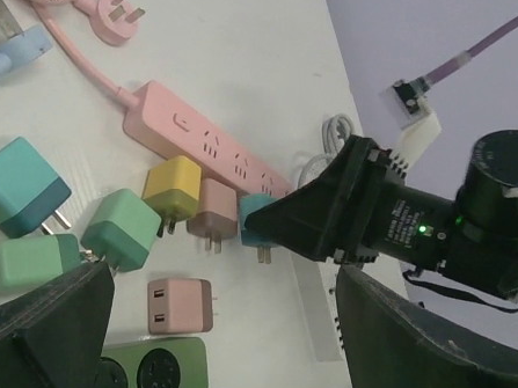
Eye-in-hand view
If a hook dragged the yellow cube charger at (172, 184) horizontally until it lined up with the picture's centre, would it move right or left?
A) right B) left
-> A
In a y-up frame laid over the photo, is the y component of the offset vector from the yellow cube charger at (172, 184) toward the pink plug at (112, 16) positive or negative?
A) positive B) negative
-> A
If the camera pans right, will the pink plug drift toward the middle of the frame?
A) no B) yes
-> A
